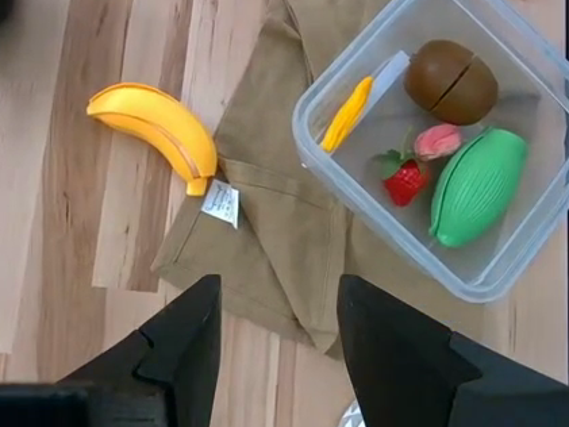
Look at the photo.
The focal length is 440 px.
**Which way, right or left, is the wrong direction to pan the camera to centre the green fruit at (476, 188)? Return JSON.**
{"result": "left"}

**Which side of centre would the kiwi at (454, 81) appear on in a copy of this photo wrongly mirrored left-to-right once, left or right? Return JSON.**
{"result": "left"}

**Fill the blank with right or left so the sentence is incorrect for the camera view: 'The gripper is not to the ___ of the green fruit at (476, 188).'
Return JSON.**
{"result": "left"}

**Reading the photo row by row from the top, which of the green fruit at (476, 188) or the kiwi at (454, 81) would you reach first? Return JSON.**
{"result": "the kiwi"}

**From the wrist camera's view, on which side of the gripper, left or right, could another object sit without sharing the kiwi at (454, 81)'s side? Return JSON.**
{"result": "left"}

